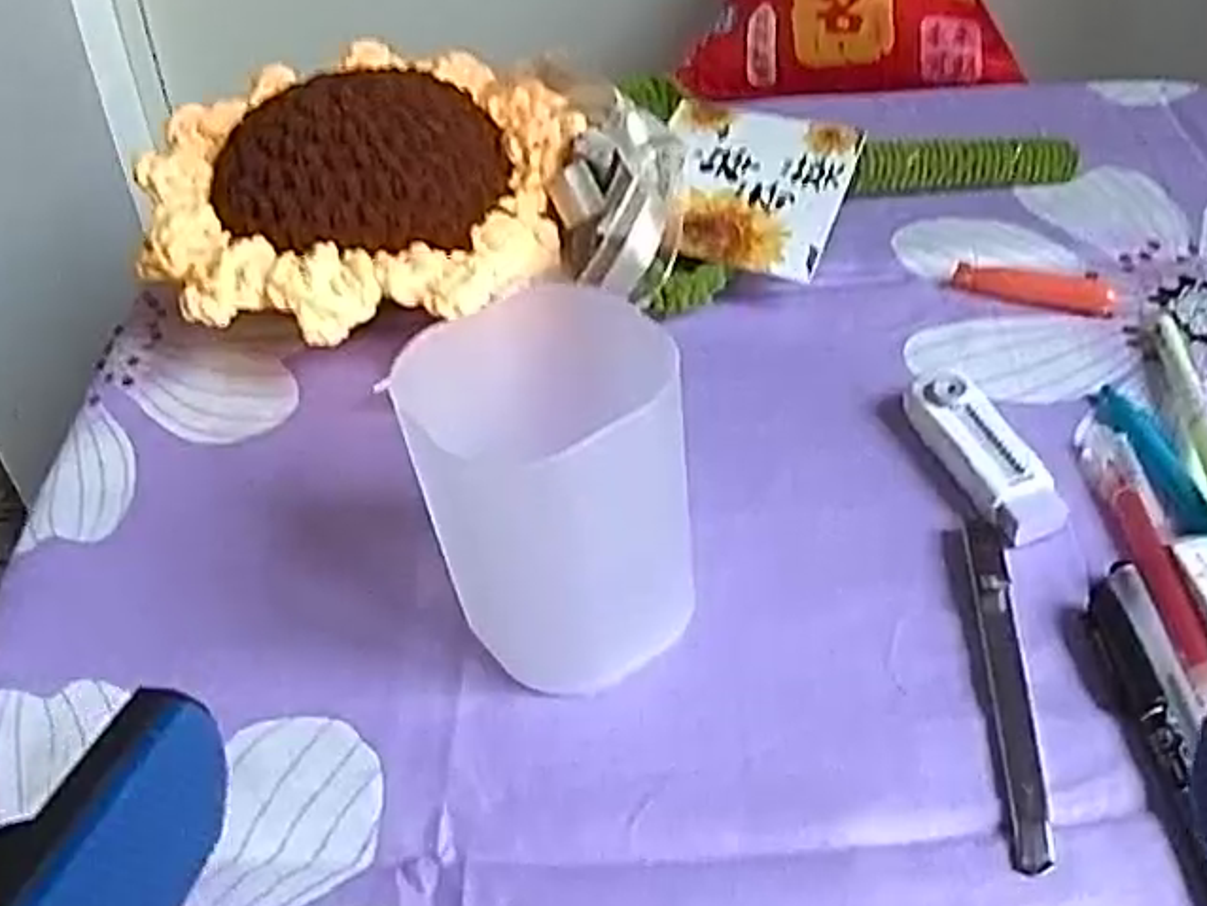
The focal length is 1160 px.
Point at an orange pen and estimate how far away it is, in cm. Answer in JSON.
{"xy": [1032, 284], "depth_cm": 46.3}
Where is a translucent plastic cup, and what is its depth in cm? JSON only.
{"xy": [553, 507], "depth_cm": 28.2}
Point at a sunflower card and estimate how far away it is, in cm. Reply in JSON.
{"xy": [767, 176], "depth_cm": 50.0}
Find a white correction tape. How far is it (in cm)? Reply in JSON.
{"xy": [979, 435], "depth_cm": 38.8}
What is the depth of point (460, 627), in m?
0.35
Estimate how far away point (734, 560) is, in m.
0.37
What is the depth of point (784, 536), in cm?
37.6
